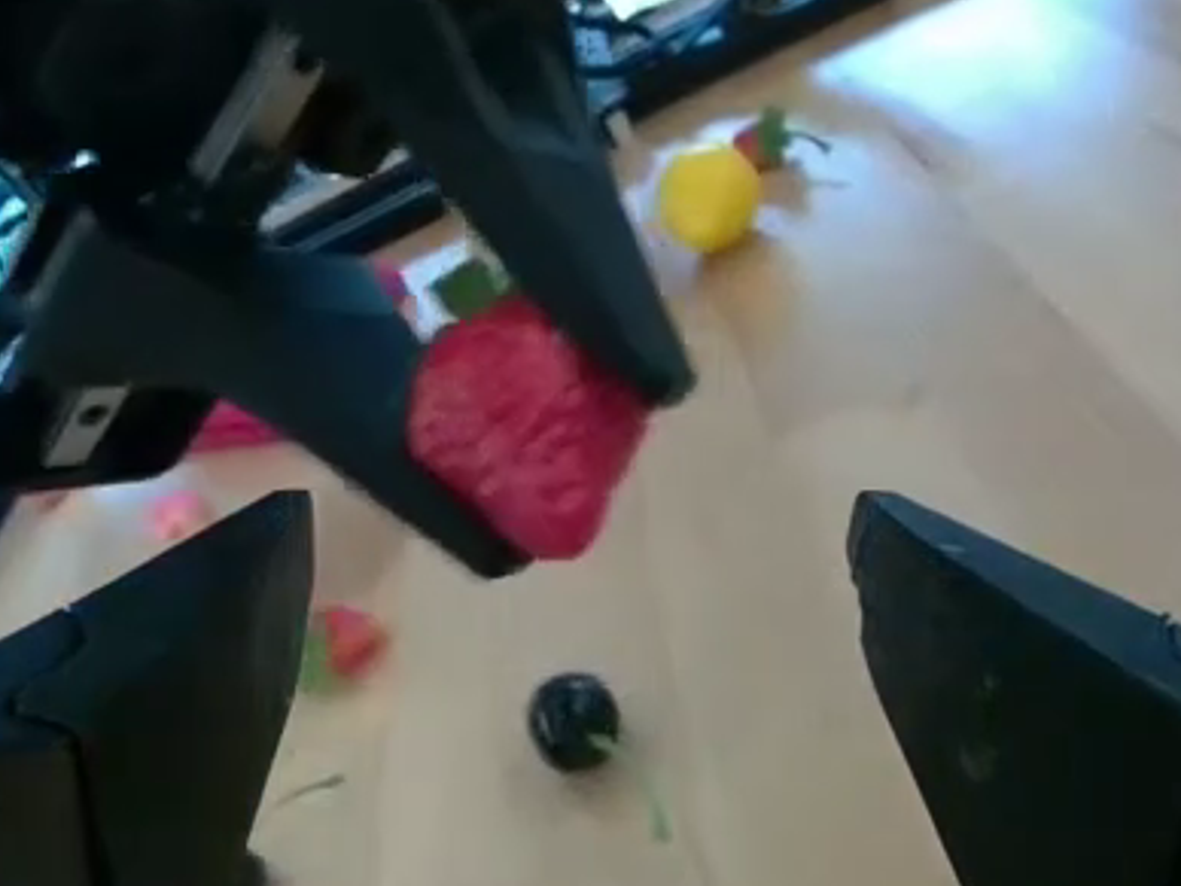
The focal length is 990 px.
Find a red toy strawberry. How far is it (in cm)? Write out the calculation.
Pixel: (528, 421)
Endpoints: (431, 345), (608, 498)
Span in pixels = √((608 − 431)² + (498 − 345)²) = 234 px
Actual span ≈ 3.0 cm
Distance from the camera = focal length × actual span ÷ span in pixels = 990 × 3.0 ÷ 234 = 12.7 cm
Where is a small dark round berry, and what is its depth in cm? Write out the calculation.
Pixel: (573, 707)
Endpoints: (573, 674), (573, 771)
Span in pixels = 771 − 674 = 97 px
Actual span ≈ 2.4 cm
Distance from the camera = focal length × actual span ÷ span in pixels = 990 × 2.4 ÷ 97 = 24.5 cm
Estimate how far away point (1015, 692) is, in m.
0.077
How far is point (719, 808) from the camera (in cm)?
23.6
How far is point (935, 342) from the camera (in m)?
0.323
